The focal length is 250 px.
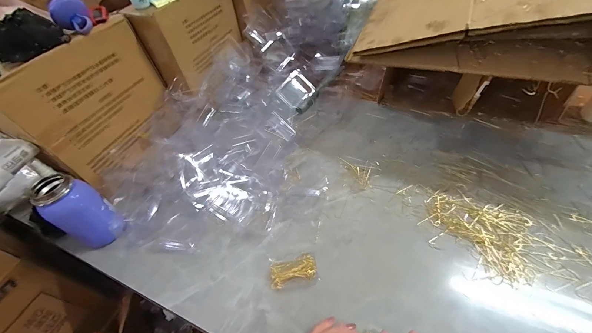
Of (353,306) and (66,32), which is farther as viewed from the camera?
(66,32)

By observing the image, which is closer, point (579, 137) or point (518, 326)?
point (518, 326)

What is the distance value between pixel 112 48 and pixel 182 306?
0.504 metres

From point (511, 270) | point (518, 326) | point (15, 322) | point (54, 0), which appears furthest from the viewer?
point (15, 322)

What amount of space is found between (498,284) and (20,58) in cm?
80.4

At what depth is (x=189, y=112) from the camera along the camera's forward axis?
23.79 inches

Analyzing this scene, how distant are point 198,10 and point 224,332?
67.9 centimetres

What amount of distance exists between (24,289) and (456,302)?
0.787 meters

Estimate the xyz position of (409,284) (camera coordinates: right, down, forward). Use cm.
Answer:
(16.4, 16.9, 36.5)

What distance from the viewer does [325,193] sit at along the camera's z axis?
0.493 metres

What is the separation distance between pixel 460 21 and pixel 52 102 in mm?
675

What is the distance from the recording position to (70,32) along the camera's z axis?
0.459 m

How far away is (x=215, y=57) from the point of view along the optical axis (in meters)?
0.695

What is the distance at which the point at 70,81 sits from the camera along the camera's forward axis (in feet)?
1.488

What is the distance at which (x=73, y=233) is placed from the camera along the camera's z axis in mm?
446

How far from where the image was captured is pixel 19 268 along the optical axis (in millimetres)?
499

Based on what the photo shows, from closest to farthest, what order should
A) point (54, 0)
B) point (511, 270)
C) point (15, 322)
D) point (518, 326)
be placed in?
point (518, 326), point (511, 270), point (54, 0), point (15, 322)

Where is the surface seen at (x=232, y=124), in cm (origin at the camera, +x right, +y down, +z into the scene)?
(-14.5, -9.6, 57.7)

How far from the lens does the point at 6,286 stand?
1.598ft

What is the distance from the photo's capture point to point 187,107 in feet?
1.992

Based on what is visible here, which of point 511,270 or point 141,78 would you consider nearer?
point 511,270

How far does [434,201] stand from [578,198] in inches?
9.13

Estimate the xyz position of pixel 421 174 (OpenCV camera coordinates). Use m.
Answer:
(0.249, 0.016, 0.505)
